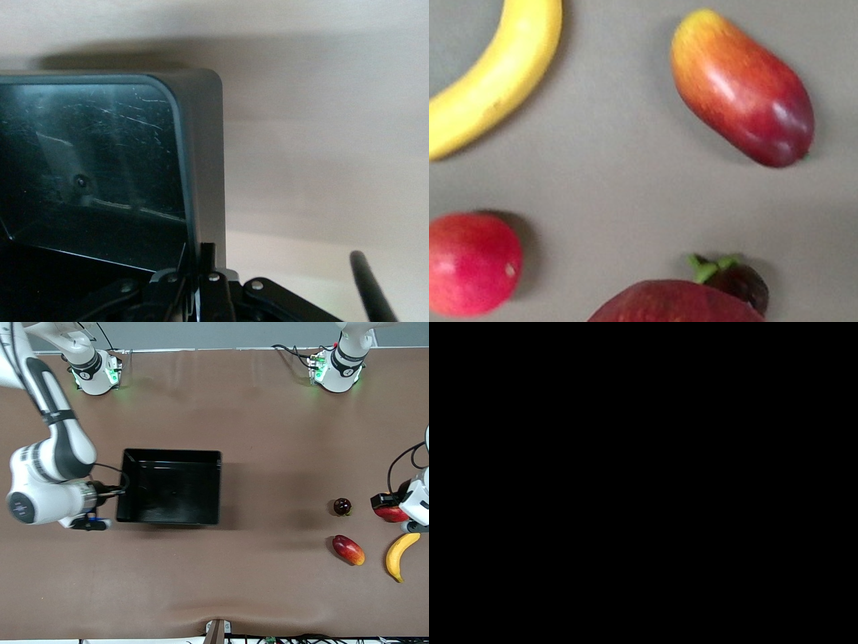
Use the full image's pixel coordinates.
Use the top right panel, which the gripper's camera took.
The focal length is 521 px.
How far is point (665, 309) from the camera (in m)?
0.132
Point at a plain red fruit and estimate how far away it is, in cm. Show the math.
Location: (463, 263)
Edge pixels: (462, 213), (462, 317)
Size in the image = 317 - 213 = 104 px
Real size ~ 7.4 cm
Distance from the camera = focal length * real size / size in the image = 521 * 7.4 / 104 = 37.1 cm
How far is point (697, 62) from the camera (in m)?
0.336
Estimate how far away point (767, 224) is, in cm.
40.8
